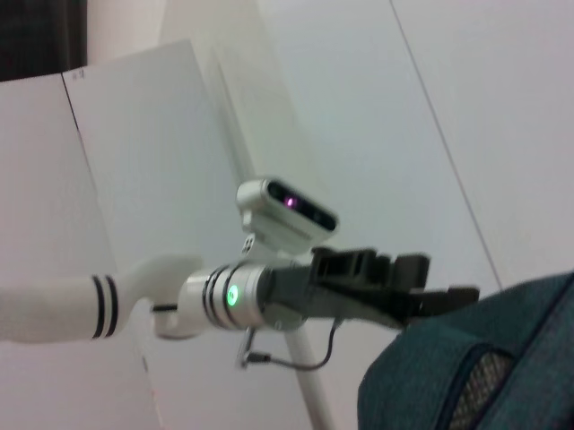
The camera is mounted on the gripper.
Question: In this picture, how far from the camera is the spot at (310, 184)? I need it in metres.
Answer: 1.127 m

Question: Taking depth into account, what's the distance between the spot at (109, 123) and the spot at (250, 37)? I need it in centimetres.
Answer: 47.7 cm

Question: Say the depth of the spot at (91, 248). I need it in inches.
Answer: 53.4 in

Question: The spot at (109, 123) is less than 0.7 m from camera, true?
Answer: no

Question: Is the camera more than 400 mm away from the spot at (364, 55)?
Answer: yes

